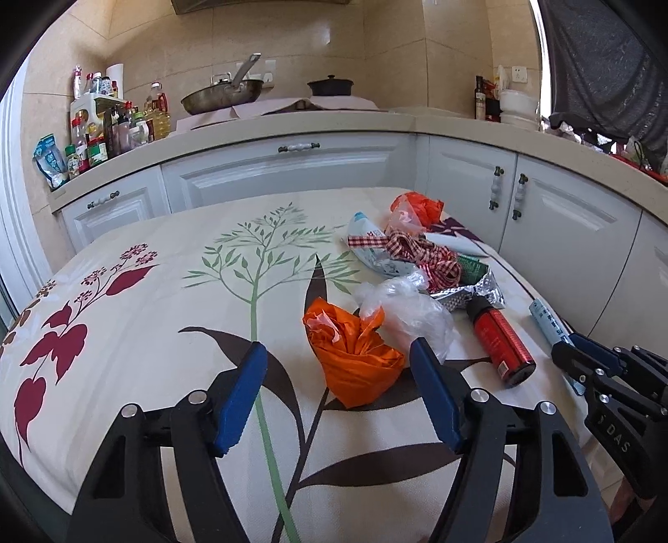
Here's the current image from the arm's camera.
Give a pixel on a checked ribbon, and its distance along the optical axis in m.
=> (417,250), 0.20 m
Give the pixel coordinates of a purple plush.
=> Purple plush not visible.
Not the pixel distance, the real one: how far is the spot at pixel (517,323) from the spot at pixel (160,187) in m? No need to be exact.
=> 0.78
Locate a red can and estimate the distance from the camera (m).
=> (499,341), 0.14 m
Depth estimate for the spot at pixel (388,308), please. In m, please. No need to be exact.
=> 0.13
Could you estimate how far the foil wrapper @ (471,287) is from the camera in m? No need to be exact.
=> 0.17
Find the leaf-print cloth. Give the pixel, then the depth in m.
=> (166,292), 0.22 m
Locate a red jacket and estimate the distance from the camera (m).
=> Not in frame.
